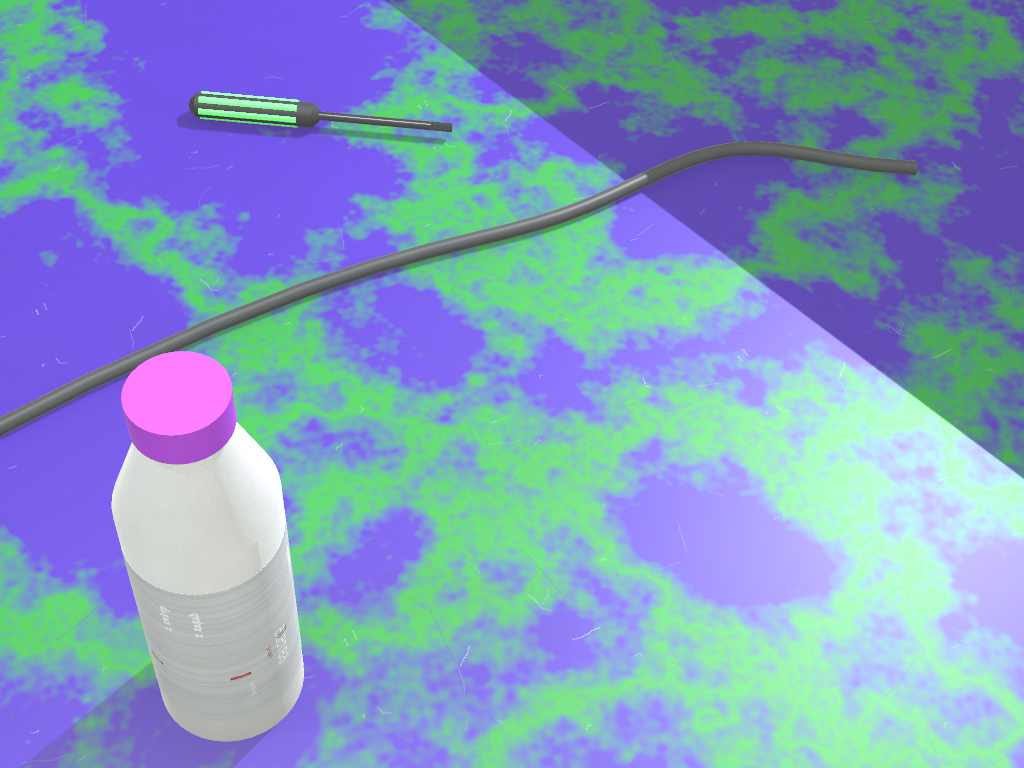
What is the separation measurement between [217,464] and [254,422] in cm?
18.6

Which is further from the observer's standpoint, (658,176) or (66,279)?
(658,176)

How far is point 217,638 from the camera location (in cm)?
47.5

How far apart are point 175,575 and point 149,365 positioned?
0.210 ft

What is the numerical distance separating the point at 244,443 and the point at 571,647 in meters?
0.169

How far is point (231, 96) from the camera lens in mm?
725

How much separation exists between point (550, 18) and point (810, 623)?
0.369 metres

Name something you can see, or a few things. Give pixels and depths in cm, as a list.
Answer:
- screwdriver (288, 112): 72.2 cm

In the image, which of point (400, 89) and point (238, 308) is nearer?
point (238, 308)

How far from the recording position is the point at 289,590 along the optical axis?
49.2 centimetres

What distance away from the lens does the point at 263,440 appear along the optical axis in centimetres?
61.0

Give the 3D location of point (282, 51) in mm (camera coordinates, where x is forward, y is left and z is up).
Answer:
(767, 114, 166)

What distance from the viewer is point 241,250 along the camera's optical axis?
0.677 meters

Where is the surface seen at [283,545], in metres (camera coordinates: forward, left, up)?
(0.472, 0.070, -0.050)

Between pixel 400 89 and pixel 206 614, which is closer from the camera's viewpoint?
pixel 206 614

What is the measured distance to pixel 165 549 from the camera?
0.441 metres

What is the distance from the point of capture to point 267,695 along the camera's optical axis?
51.3 cm

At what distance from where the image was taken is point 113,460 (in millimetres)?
601
